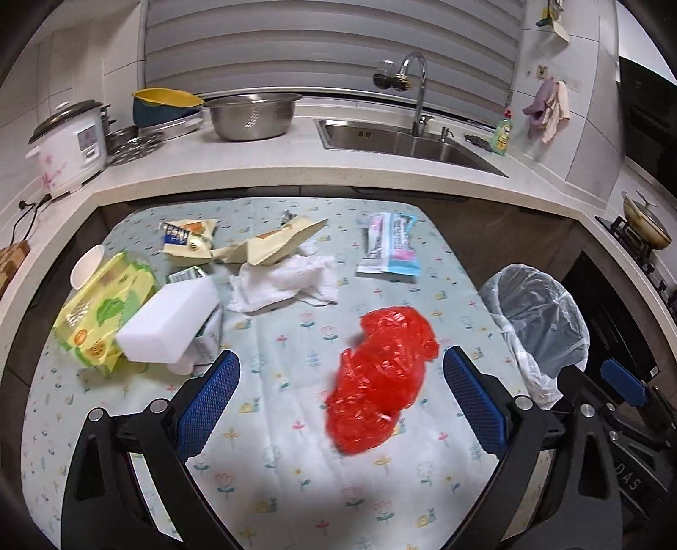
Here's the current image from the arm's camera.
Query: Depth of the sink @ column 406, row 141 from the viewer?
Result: The depth is 0.886 m.
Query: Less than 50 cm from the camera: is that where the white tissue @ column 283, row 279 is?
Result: yes
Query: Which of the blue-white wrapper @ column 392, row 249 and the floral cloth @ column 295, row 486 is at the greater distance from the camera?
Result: The blue-white wrapper is the farther one.
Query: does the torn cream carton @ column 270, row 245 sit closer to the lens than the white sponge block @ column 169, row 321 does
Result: no
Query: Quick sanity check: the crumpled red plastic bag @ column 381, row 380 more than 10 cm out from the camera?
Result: yes
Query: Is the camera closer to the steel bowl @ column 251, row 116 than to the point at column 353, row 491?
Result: no
